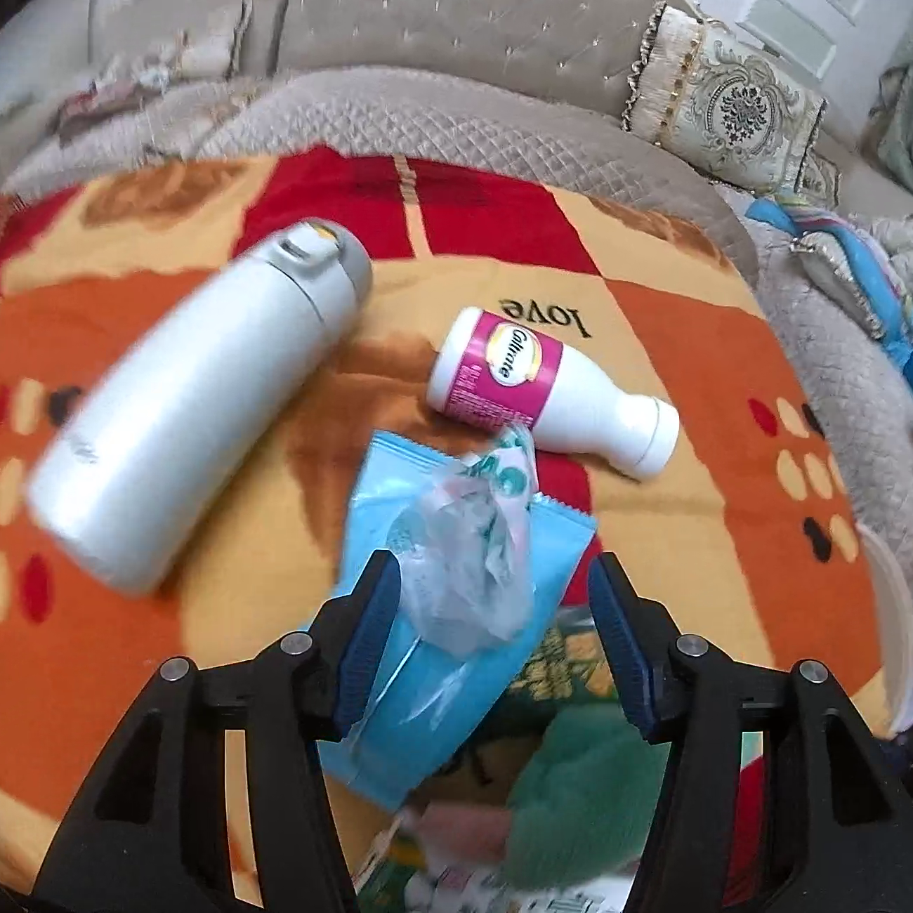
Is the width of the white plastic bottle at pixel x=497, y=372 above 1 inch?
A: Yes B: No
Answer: A
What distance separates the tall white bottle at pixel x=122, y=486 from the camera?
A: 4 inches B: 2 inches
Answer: A
